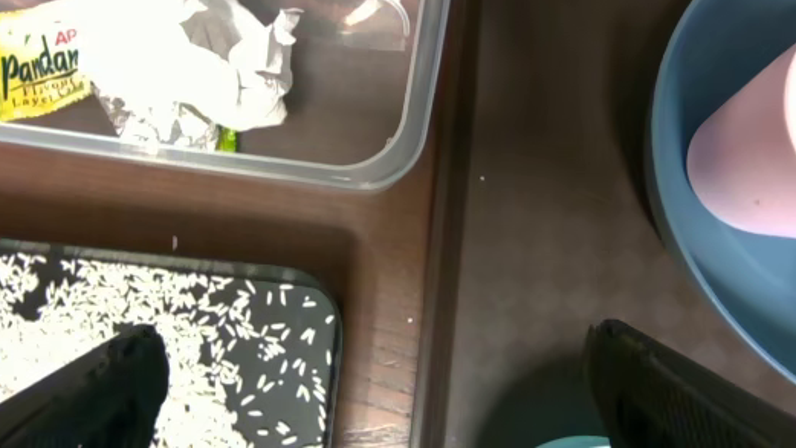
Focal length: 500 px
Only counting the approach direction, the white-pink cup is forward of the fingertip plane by 6.6 cm.
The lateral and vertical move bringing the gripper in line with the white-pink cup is 12.2 cm to the right and 1.4 cm up.
